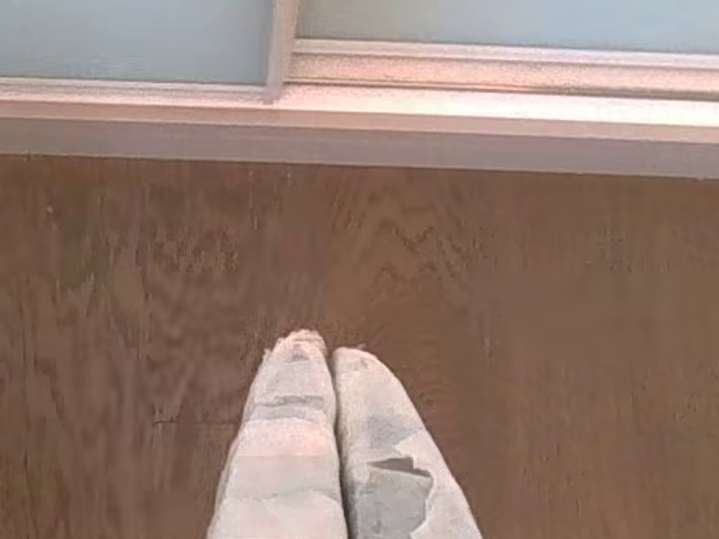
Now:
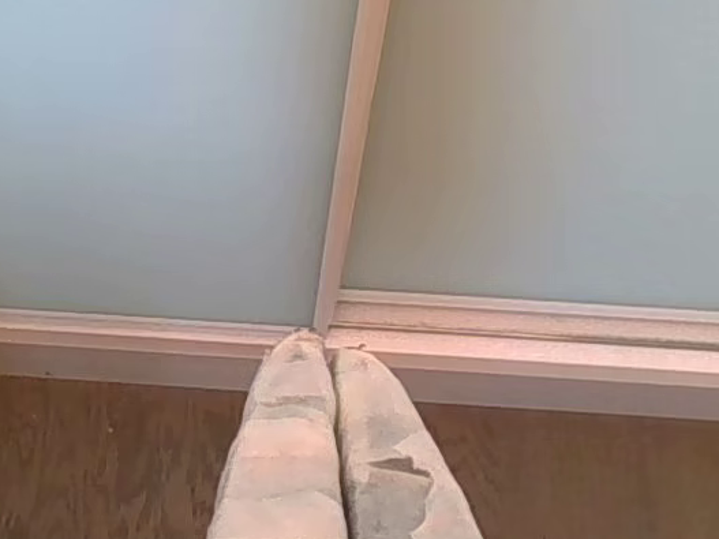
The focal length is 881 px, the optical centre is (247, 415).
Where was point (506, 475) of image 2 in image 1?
[474, 244]
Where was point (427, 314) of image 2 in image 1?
[393, 66]
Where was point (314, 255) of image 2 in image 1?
out of view
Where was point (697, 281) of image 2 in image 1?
[695, 20]
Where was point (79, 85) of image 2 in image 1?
out of view
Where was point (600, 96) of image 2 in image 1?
out of view
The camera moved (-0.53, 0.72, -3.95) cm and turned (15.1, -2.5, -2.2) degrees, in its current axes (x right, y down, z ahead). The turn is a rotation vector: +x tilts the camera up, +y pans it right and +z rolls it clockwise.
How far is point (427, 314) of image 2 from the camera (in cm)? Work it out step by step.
Match in image 1: (393, 66)
Lens distortion: small
With the camera's turn undone = (393, 66) rotated by (-15.1, 2.5, 2.2) degrees = (431, 319)
Disparity in y = 319 - 314 = 5 px, too small to triangulate
Depth ~ 71.0 cm
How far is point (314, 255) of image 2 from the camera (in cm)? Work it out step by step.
Match in image 1: out of view, so can't triangulate
Depth ~ 65.5 cm
